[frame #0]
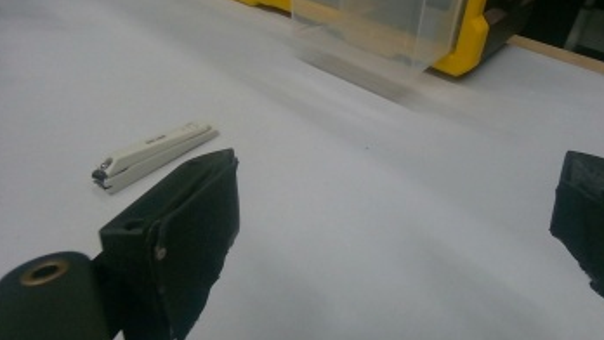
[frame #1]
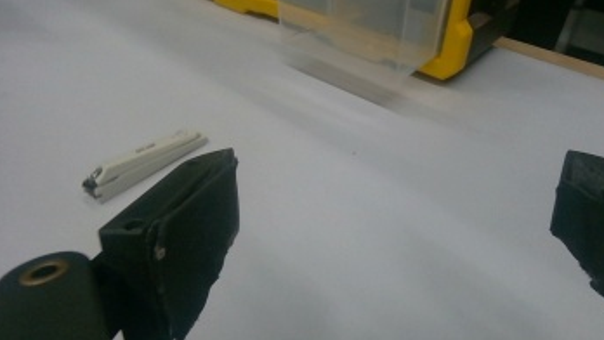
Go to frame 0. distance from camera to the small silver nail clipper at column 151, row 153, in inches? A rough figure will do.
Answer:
8 inches
